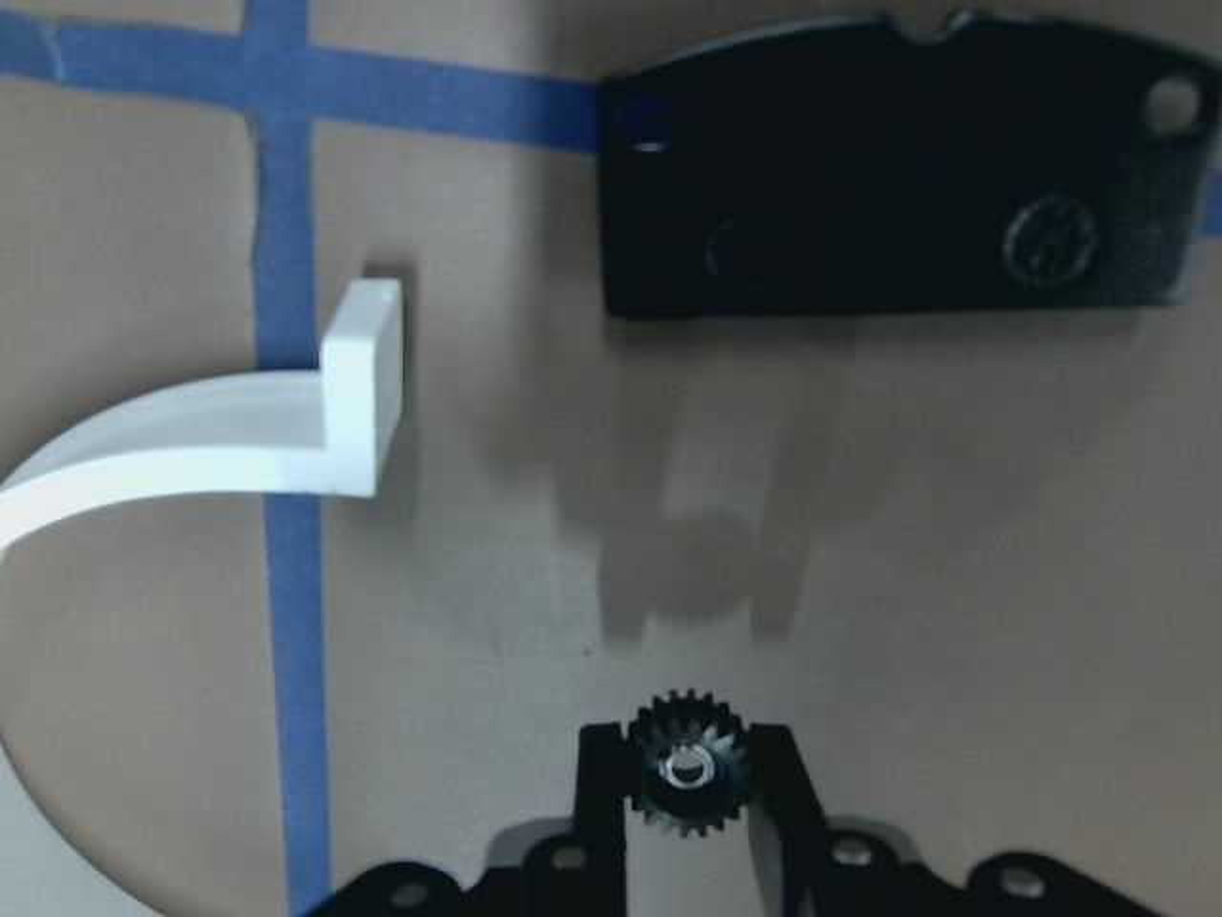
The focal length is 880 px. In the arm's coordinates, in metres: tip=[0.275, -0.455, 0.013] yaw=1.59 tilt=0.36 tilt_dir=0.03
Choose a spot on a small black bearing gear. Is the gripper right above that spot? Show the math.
Small black bearing gear: at (690, 740)
Spot straight below the gripper: (684, 778)
Gap right in the image ≈ 0.000 m
Gap up in the image ≈ 0.019 m
Image right, in the arm's axes = (cos(yaw), sin(yaw)) = (cos(1.59), sin(1.59)) = (-0.019, 1.000)
Image up, in the arm's axes = (-sin(yaw), cos(yaw)) = (-1.000, -0.019)
Move = gap right * image right + gap up * image up = 0.000 * (-0.019, 1.000) + 0.019 * (-1.000, -0.019) = (-0.019, 0.000) m
Target = tip + move = (0.275, -0.455) + (-0.019, 0.000) = (0.256, -0.455) m
Length of the move = sqrt((-0.019)^2 + 0.000^2) = 0.019 m
Lined up (within 0.02 m)? 0.019 < 0.02, so yes
